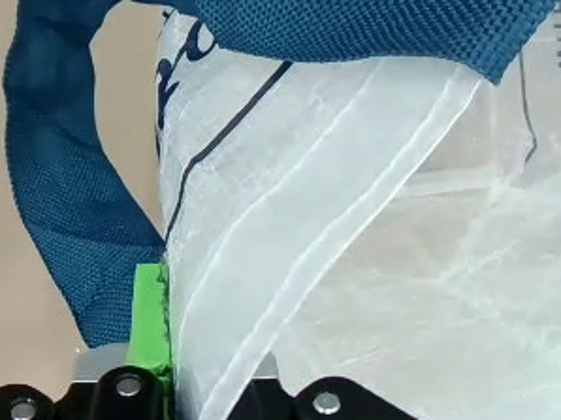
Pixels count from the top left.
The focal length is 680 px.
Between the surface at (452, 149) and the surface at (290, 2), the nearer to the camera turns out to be the surface at (290, 2).
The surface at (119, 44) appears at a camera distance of 0.360 metres.
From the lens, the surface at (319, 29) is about 0.116 metres away.
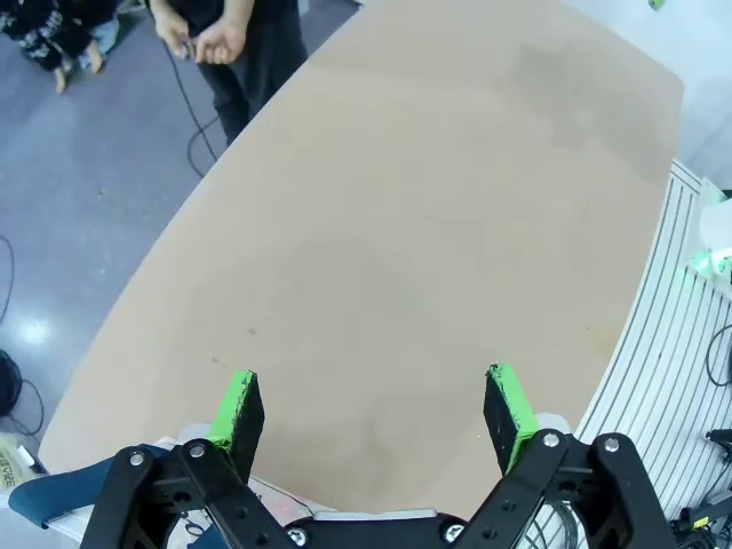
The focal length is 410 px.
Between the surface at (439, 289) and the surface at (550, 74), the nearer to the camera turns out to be the surface at (439, 289).
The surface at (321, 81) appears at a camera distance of 0.579 metres.
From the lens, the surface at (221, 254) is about 0.515 metres away.
